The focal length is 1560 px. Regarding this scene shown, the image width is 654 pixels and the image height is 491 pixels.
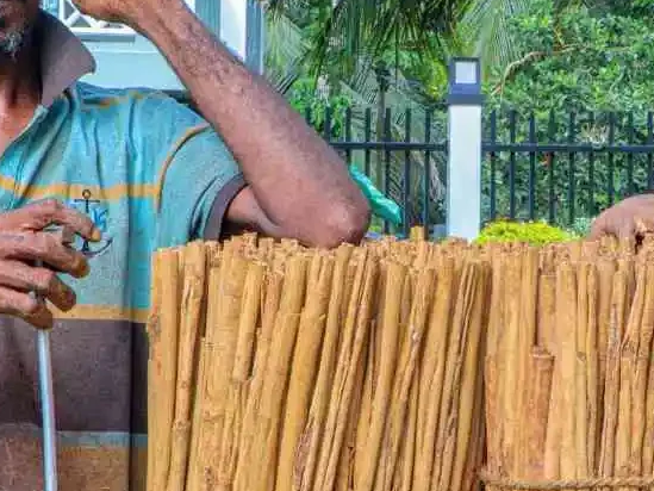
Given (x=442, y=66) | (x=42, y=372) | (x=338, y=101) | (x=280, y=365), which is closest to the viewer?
(x=280, y=365)

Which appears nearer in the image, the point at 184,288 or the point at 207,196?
the point at 184,288

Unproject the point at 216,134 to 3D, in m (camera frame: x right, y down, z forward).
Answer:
(-0.18, -0.18, 2.55)

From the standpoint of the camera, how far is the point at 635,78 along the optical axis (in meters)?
15.5

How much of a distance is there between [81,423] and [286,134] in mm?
546

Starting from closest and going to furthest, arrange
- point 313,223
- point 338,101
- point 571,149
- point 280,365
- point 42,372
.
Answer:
1. point 280,365
2. point 42,372
3. point 313,223
4. point 571,149
5. point 338,101

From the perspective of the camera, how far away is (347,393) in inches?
65.6

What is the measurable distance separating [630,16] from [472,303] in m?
15.7

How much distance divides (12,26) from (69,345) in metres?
0.49

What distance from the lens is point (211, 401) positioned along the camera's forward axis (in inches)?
66.7

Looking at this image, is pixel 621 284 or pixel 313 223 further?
pixel 313 223

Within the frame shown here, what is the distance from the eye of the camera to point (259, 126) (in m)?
2.47

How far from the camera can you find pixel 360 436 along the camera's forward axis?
169 centimetres

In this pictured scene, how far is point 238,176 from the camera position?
253cm

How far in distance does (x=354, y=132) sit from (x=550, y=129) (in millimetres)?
4257

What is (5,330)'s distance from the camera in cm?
235

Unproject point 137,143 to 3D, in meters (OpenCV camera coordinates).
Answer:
(-0.30, -0.16, 2.52)

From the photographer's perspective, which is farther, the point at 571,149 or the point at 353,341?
the point at 571,149

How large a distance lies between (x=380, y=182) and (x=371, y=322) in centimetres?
1341

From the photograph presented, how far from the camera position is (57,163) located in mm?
2469

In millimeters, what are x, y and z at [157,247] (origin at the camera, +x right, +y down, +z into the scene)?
(-267, 3, 2509)

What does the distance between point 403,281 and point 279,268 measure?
133 millimetres

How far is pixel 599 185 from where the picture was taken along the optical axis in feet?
47.8
